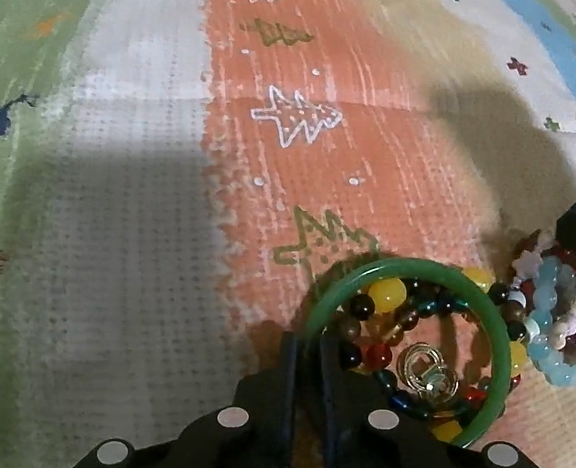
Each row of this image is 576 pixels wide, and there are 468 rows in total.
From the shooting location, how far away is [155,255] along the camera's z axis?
0.129 m

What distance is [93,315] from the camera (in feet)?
0.375

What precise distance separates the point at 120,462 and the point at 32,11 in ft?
0.876

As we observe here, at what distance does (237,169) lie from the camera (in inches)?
5.99

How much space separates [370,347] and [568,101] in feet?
0.932

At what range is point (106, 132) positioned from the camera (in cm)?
14.8

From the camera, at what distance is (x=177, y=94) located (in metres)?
0.165

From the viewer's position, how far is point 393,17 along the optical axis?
24.2 centimetres

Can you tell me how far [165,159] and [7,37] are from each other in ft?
0.516

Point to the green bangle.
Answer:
(482,315)

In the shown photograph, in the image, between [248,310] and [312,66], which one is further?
[312,66]

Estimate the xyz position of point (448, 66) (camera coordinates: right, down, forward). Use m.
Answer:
(0.105, -0.113, 0.224)

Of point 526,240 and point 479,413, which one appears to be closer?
point 479,413

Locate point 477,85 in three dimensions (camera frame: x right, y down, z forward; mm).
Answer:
(124, -100, 221)

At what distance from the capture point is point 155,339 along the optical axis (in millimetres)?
116

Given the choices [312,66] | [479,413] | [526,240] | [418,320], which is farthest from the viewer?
[312,66]

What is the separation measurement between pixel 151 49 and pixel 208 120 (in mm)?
61

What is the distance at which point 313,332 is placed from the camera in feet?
0.404
